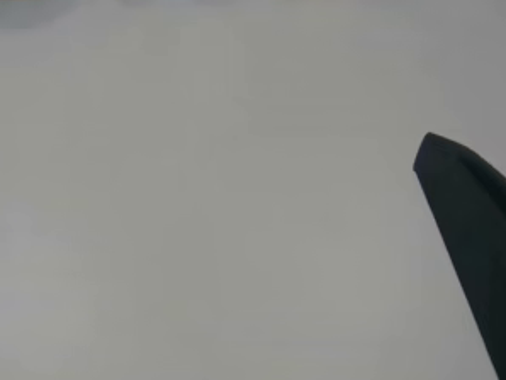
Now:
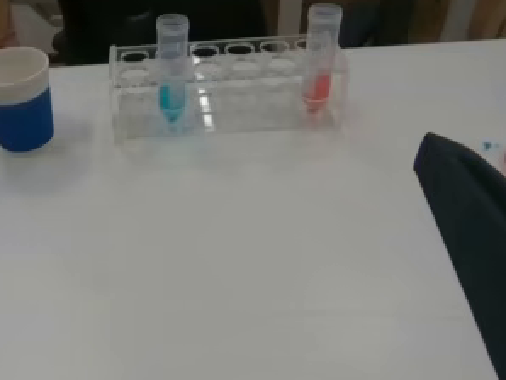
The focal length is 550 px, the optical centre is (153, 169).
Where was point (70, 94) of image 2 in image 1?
out of view
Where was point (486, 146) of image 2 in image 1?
out of view
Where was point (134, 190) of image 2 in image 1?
[125, 26]
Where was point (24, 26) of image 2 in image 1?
out of view
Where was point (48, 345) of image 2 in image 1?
[21, 159]
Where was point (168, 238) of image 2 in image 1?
[162, 65]
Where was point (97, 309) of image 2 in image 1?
[79, 127]
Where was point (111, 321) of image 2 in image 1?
[94, 138]
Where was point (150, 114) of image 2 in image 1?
out of view
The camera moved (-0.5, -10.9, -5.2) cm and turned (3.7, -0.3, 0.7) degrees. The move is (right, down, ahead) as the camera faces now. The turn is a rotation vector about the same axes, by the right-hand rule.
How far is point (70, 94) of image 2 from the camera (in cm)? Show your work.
Match in image 1: out of view, so can't triangulate
Depth: about 65.1 cm
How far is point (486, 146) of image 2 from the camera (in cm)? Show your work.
Match in image 1: out of view, so can't triangulate
Depth: about 52.9 cm
